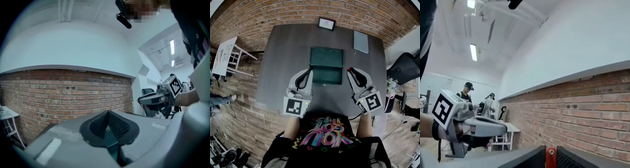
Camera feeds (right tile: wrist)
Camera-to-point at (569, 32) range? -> Depth: 74.0 cm.
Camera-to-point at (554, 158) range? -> Depth: 7.7 cm.
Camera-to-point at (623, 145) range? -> Depth: 18.1 cm.
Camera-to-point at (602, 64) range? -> Depth: 36.6 cm.
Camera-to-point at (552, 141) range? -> Depth: 67.4 cm.
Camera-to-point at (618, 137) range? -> Depth: 22.4 cm.
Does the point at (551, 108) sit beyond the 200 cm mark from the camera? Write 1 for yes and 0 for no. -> 0
